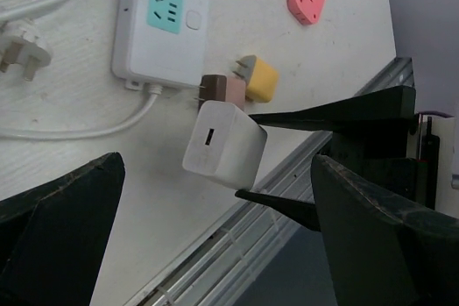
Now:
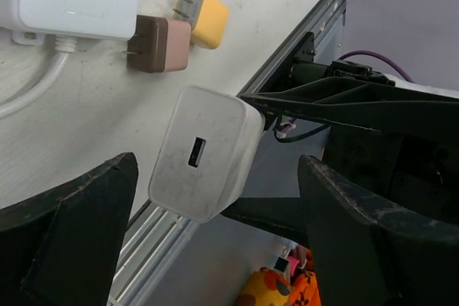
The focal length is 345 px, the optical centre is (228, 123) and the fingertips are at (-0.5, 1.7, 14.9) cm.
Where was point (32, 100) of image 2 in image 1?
[132, 124]
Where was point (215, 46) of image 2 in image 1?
[267, 100]
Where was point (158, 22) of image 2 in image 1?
[218, 78]
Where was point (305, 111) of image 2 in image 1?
[302, 117]
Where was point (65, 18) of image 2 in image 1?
[155, 70]
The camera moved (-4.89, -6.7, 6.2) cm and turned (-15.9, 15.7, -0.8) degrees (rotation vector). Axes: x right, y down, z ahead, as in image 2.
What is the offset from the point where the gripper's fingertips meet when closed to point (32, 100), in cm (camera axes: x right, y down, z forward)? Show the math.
Match in image 1: (132, 124)
Lens distortion: small
Without the rotation = (132, 124) rotated by (15.9, -15.7, 0.8) degrees = (12, 16)
Disparity in y = 16 - 100 = -84 px
Pixels from centre = 16 - 123 = -107 px
Depth = (focal length * move down - pixels from centre * move ahead) / disparity = (345 * (-6.7) - (-107) * 6.2) / (-84) = (-2311.5 - (-663.4)) / (-84) = -1648.1 / (-84) = 19.6 cm
Right of the camera = (x - centre x) * depth / focal length = (32 - 228) * 19.6 / 345 = -11.1 cm
Down from the camera = (y - centre y) * depth / focal length = (100 - 123) * 19.6 / 345 = -1.3 cm
From the fingertips = (right, down, depth) - fingertips = (-11.1, -1.3, 19.6) - (-0.5, 1.7, 14.9) = (-10.6, -3.0, 4.7) cm
Between the fingers? no
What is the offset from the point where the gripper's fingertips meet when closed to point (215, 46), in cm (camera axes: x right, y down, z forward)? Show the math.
Match in image 1: (267, 100)
Lens distortion: small
Without the rotation = (267, 100) rotated by (15.9, -15.7, 0.8) degrees = (172, -2)
Disparity in y = -2 - 46 = -48 px
Pixels from centre = -2 - 123 = -125 px
Depth = (focal length * move down - pixels from centre * move ahead) / disparity = (345 * (-6.7) - (-125) * 6.2) / (-48) = (-2311.5 - (-775)) / (-48) = -1536.5 / (-48) = 32.0 cm
Right of the camera = (x - centre x) * depth / focal length = (215 - 228) * 32.0 / 345 = -1.2 cm
Down from the camera = (y - centre y) * depth / focal length = (46 - 123) * 32.0 / 345 = -7.1 cm
From the fingertips = (right, down, depth) - fingertips = (-1.2, -7.1, 32.0) - (-0.5, 1.7, 14.9) = (-0.7, -8.8, 17.1) cm
Between the fingers? no
